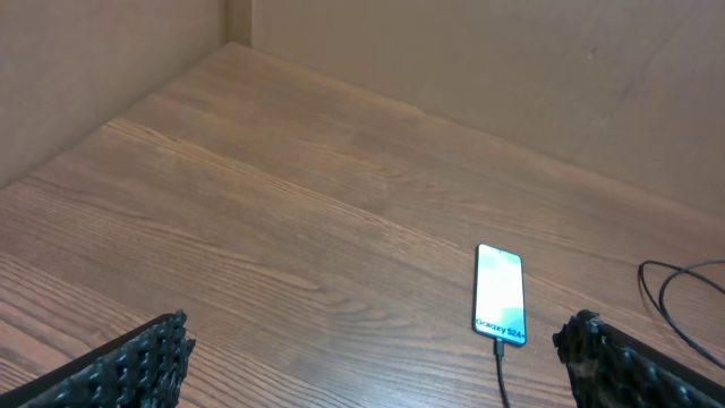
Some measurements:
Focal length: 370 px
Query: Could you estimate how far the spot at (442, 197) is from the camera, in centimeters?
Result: 67.4 cm
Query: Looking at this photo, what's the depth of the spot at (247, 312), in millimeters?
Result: 461 mm
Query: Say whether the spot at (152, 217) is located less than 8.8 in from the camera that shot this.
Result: No
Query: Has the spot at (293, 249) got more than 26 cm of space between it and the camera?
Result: Yes
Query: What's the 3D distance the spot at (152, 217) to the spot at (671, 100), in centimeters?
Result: 94.8 cm
